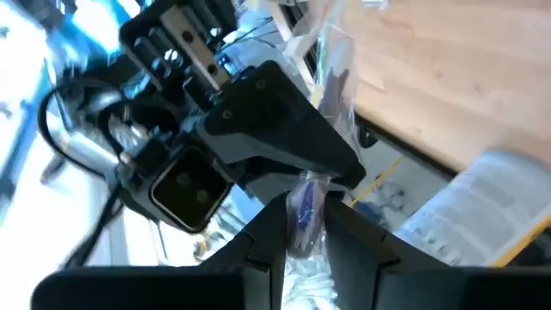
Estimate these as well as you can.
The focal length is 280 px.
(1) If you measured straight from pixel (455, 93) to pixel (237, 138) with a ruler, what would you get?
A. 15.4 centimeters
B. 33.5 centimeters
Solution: B
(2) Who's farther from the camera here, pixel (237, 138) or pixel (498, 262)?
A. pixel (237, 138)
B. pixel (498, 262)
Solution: B
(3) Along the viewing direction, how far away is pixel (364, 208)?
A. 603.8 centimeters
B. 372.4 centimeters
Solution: B
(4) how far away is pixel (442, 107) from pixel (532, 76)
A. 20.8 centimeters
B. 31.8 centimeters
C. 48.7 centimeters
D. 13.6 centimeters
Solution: D
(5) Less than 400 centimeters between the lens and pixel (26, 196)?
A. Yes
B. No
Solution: A
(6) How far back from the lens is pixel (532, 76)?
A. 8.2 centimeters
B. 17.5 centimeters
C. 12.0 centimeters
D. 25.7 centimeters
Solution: D
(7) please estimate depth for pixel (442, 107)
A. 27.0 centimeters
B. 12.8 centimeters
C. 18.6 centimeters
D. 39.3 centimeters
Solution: D
